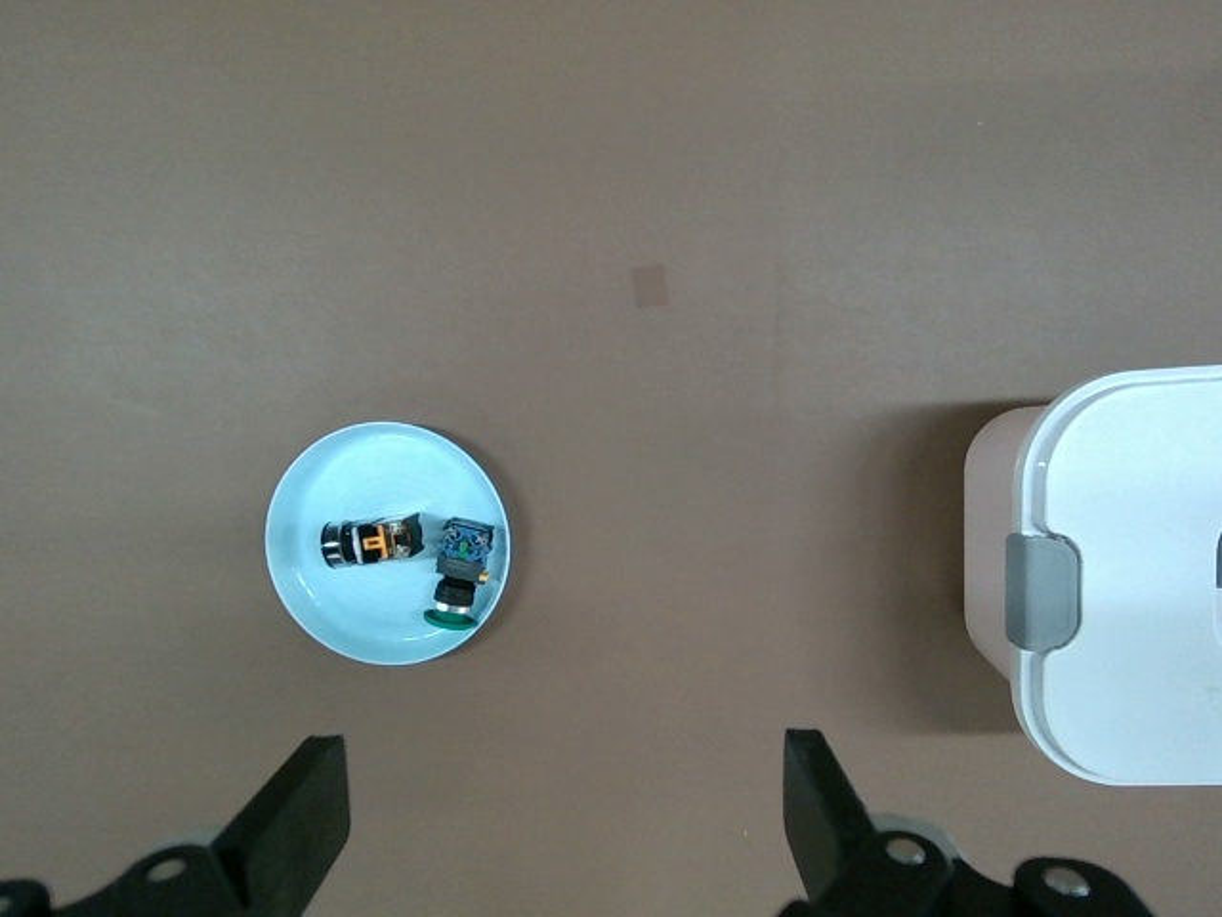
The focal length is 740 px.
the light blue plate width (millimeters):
182
